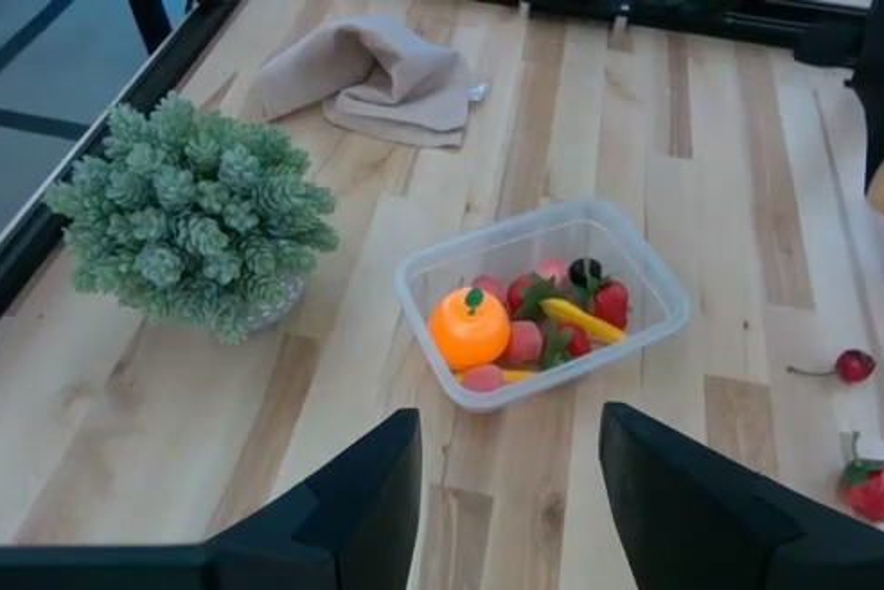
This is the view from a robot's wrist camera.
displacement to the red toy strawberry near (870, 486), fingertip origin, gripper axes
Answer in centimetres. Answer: right 23.5, down 14.8 and forward 19.3
